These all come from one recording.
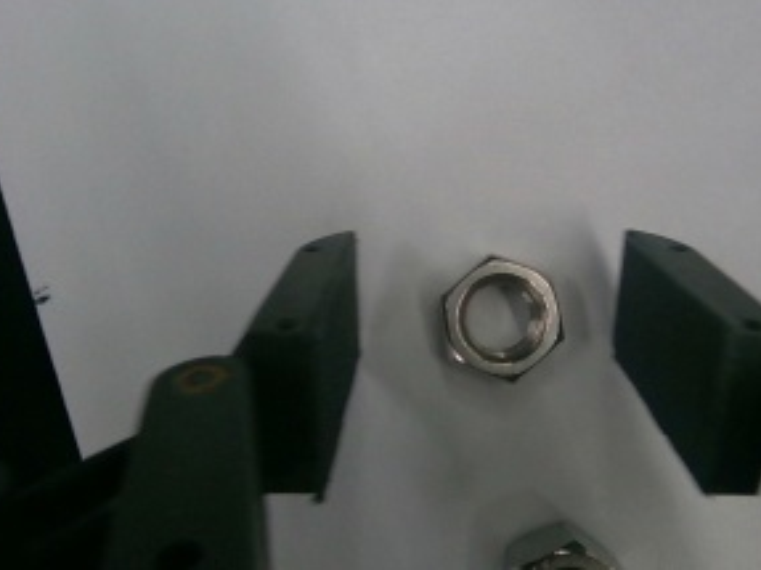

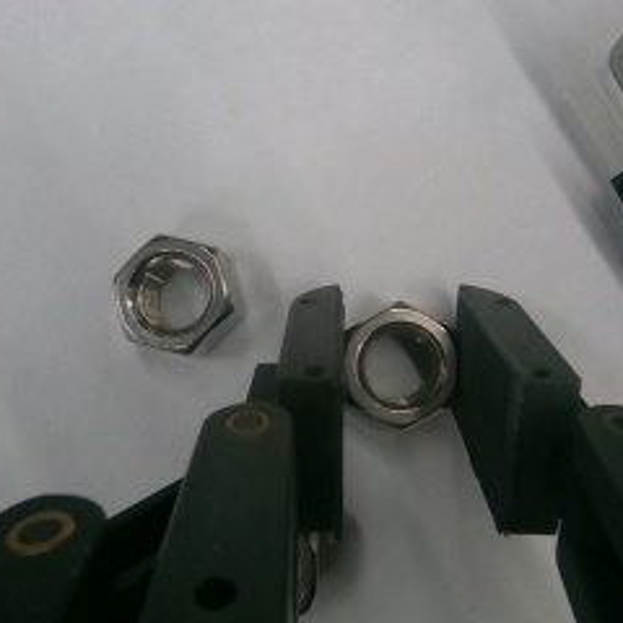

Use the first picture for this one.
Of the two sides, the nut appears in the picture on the right.
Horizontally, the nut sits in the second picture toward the left.
